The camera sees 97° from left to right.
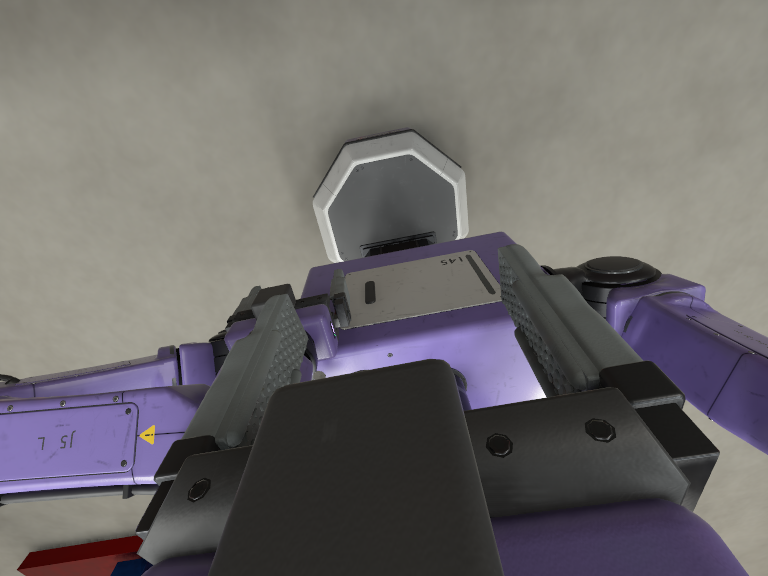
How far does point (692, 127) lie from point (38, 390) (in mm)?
1821

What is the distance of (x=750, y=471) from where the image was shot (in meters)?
2.300

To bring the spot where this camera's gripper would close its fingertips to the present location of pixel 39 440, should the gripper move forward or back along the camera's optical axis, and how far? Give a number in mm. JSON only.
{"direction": "forward", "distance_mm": 66}

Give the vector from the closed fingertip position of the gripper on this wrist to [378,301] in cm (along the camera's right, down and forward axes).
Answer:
(-1.2, 1.3, 27.5)

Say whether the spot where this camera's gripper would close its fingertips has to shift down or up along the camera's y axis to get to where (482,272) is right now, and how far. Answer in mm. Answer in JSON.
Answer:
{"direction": "up", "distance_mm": 24}

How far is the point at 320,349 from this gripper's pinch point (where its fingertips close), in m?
0.181

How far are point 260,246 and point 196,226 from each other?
0.243 metres

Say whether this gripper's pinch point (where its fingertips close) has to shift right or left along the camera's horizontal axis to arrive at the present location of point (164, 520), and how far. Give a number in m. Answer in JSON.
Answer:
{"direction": "left", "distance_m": 0.048}

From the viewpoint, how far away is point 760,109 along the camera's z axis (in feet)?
3.947

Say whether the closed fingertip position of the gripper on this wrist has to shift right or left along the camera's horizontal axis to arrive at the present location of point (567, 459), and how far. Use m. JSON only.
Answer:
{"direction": "right", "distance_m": 0.026}

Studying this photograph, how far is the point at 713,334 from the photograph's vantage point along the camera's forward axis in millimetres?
273

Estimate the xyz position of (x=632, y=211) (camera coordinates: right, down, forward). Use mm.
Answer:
(995, -306, 1363)

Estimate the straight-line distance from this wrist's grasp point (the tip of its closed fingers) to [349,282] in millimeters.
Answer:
341

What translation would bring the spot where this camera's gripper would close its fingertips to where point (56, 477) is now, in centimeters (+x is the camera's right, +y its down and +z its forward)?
(-21.5, 11.8, 6.0)

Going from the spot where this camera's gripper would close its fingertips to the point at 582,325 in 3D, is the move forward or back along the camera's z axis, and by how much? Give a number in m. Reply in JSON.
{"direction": "back", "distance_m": 0.063}

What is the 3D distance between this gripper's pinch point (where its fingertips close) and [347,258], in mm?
984

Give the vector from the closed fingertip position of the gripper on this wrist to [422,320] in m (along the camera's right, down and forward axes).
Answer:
(0.038, 0.033, 0.225)

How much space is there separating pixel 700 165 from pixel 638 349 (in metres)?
1.433

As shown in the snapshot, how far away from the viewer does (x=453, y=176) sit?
3.392 feet

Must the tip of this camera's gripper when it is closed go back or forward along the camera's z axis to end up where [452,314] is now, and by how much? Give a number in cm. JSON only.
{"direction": "forward", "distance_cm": 22.4}
